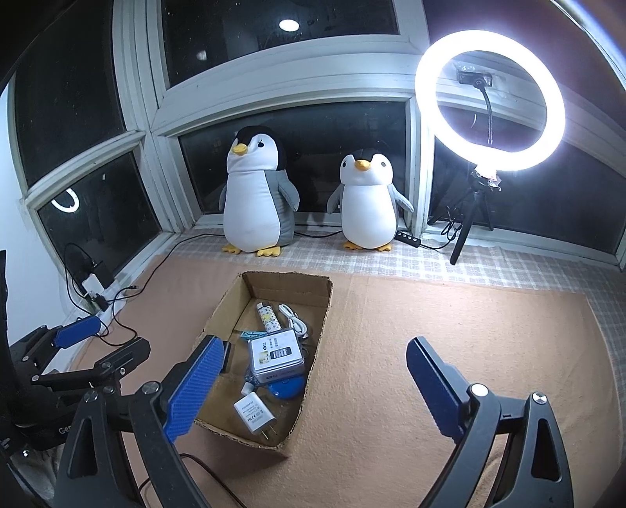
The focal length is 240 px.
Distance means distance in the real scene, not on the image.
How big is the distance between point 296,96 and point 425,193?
1.155 ft

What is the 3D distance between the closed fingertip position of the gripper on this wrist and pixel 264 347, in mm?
213

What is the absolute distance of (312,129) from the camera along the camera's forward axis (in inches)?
19.82

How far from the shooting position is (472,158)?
1.111 feet

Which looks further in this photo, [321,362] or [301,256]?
[301,256]

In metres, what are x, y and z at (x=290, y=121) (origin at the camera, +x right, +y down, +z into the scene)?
(-0.059, -0.361, 0.500)

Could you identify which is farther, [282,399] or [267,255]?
[267,255]

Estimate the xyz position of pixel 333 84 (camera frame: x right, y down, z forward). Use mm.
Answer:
(37, -366, 367)

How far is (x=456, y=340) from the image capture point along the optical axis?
32.7 cm

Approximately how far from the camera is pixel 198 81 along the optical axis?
410 millimetres

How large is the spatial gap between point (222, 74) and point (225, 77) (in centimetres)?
1.6

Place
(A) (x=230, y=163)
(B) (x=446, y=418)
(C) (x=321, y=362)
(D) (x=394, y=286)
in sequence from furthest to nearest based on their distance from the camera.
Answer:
(A) (x=230, y=163) → (D) (x=394, y=286) → (C) (x=321, y=362) → (B) (x=446, y=418)

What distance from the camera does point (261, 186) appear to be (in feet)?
1.63

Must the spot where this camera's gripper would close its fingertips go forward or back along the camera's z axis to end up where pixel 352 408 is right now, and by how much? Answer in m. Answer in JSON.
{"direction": "forward", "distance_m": 0.149}

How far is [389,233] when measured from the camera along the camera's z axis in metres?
0.50

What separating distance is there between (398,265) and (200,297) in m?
0.43

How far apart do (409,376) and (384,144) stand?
0.48 metres

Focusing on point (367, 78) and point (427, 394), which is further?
point (367, 78)

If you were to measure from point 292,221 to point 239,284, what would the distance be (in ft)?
0.76

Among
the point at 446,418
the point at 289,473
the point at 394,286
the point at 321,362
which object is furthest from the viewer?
the point at 394,286

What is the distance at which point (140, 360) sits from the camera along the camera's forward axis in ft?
0.45

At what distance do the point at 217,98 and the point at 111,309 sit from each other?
58.1 cm

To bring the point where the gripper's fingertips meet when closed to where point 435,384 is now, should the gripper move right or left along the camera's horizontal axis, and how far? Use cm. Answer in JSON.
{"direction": "right", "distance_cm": 4.6}

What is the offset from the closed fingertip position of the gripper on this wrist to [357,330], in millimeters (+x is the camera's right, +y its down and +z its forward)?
(68, 59, 245)

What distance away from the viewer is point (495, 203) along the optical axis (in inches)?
18.73

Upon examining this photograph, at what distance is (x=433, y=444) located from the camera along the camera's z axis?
21.7 centimetres

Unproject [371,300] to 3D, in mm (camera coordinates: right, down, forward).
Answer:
(100, 52, 420)
